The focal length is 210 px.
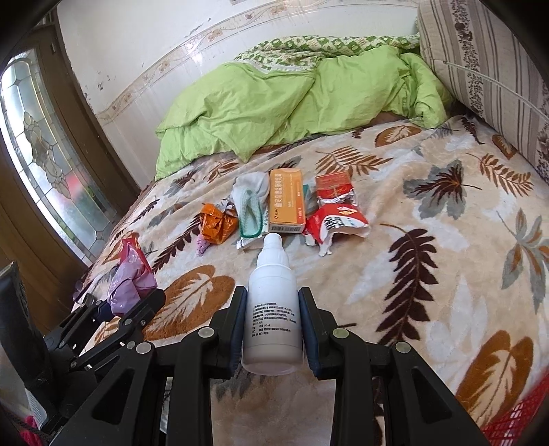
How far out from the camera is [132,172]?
3.438 feet

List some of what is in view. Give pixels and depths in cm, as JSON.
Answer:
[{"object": "white spray bottle", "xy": [272, 308], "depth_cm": 9.7}]

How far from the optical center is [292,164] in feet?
1.478

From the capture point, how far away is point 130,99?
0.782m

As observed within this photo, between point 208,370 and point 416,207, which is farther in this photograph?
point 416,207

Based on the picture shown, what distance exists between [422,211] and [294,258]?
0.184 m

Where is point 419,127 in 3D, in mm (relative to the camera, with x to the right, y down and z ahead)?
(398, -292, 402)

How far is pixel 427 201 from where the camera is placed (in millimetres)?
233

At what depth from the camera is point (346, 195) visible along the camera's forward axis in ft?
0.855

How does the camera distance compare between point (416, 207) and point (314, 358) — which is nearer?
point (314, 358)

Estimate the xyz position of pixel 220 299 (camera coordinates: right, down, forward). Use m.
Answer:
(-0.062, 0.076, 0.244)

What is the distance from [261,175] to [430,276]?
24.8 cm

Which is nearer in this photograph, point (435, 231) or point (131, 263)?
point (131, 263)

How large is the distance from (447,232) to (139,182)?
141.6cm

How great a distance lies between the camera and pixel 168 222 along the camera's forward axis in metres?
0.427

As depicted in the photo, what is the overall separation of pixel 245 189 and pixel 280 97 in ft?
1.366

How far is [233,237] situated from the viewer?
0.334m

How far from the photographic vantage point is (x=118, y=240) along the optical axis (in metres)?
0.526
